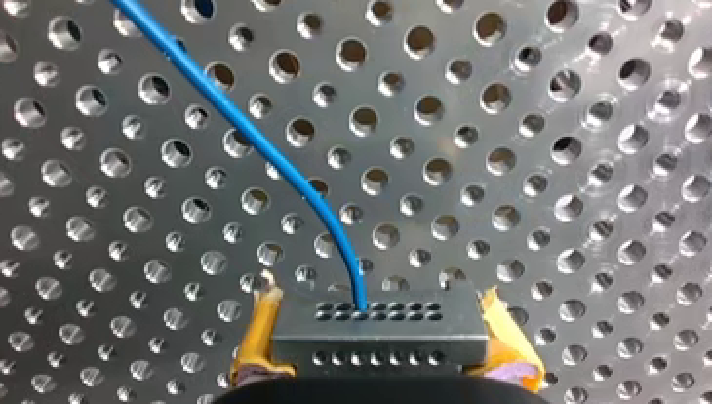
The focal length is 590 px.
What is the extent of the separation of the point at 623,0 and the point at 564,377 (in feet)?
0.438

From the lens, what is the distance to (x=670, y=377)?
0.218 m

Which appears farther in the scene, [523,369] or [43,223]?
[43,223]

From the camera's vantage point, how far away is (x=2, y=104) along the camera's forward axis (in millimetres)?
184

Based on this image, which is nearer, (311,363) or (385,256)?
(311,363)

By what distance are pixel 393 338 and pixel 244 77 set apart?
10.1 cm

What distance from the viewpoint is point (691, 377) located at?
0.721 ft

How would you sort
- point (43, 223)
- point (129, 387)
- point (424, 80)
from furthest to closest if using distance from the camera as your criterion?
point (129, 387) → point (43, 223) → point (424, 80)

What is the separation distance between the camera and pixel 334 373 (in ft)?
0.375

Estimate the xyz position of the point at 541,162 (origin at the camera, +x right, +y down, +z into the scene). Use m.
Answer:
(0.059, -0.012, 0.186)

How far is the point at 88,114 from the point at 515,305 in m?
0.155

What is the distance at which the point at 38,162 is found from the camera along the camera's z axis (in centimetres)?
19.1

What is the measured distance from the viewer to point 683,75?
174 mm

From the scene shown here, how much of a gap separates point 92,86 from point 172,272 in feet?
0.216

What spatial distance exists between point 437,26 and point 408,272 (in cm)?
8.1

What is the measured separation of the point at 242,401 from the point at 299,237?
4.68 inches

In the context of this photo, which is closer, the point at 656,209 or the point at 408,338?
the point at 408,338

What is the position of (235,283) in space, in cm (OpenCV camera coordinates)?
(-4.3, 2.9, 20.7)

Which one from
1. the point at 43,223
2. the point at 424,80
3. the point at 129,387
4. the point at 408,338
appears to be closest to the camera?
the point at 408,338

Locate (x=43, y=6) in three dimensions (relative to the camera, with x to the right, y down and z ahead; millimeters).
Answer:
(-88, -55, 172)

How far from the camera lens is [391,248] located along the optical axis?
200 mm

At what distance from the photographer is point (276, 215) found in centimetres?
19.6

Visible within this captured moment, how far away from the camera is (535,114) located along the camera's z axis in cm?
18.1
